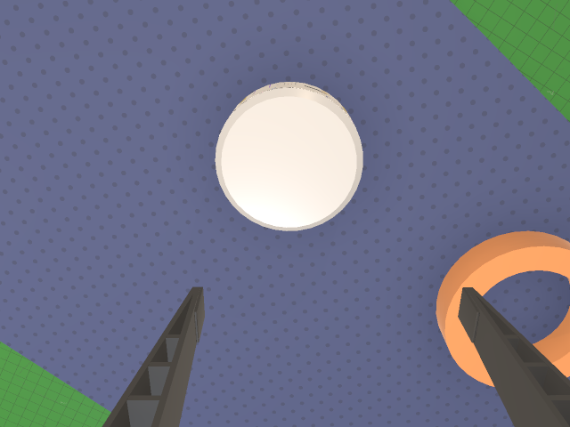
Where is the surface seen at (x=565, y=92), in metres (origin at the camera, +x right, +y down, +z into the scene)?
(0.168, -0.072, 0.315)

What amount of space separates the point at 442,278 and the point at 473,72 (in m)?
0.14

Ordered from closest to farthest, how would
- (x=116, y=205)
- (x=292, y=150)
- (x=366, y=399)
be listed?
(x=292, y=150), (x=116, y=205), (x=366, y=399)

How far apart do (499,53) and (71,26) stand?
9.86 inches

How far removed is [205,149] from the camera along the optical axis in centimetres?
33.2

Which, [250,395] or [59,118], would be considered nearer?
[59,118]

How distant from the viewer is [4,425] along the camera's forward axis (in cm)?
41.9

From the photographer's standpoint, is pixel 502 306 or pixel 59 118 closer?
pixel 59 118

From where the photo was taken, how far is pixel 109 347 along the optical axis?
1.272 ft

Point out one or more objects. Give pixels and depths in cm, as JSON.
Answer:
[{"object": "can", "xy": [289, 157], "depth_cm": 29.6}]

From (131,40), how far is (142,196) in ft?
0.32

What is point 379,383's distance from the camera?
394 mm

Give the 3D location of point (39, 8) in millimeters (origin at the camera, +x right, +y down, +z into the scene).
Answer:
(-142, -119, 304)

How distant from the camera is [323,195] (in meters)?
0.30

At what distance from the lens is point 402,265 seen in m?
0.36

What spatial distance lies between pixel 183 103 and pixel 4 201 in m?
0.14

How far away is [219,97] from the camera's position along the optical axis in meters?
0.32

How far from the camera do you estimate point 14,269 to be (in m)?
0.37
